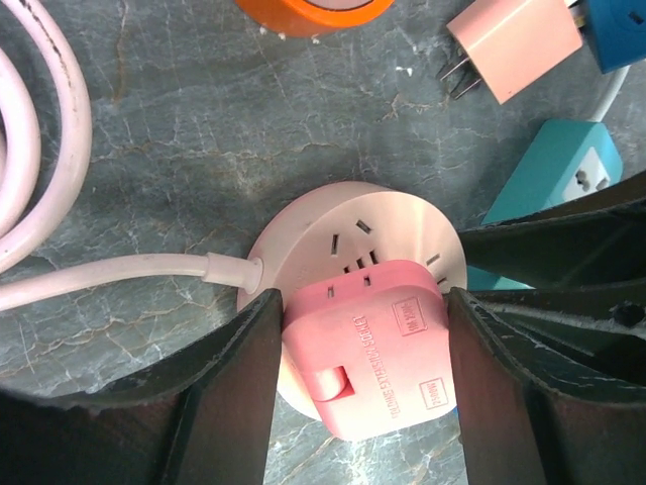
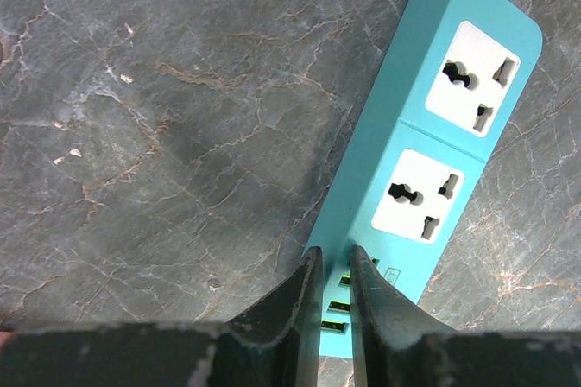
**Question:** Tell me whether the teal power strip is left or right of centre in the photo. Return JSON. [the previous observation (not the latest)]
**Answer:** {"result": "right"}

